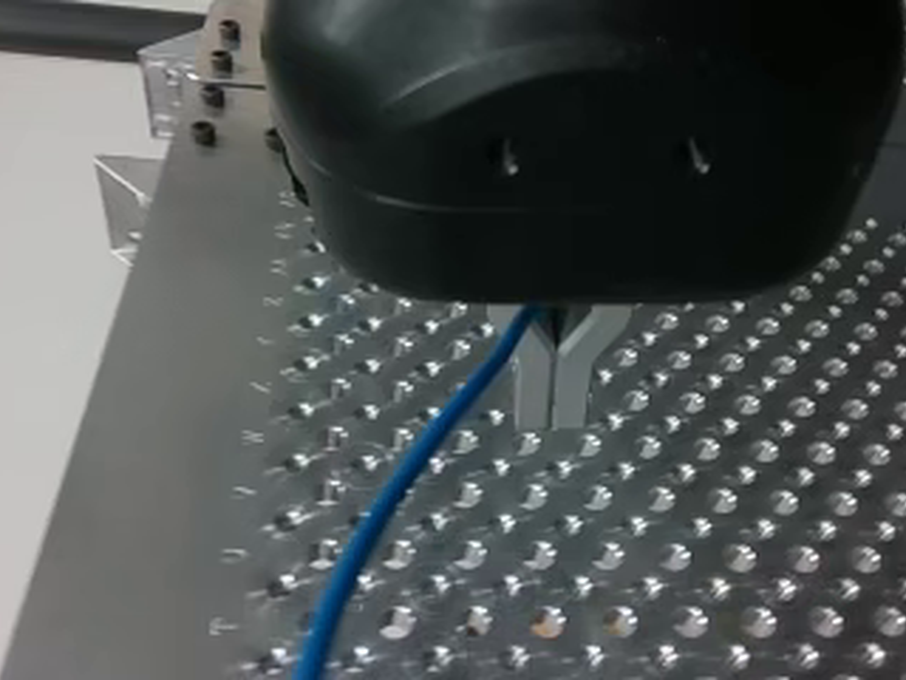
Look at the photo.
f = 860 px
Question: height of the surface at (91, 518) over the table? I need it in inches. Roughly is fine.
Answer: 0 in

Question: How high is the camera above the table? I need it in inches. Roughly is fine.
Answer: 8 in

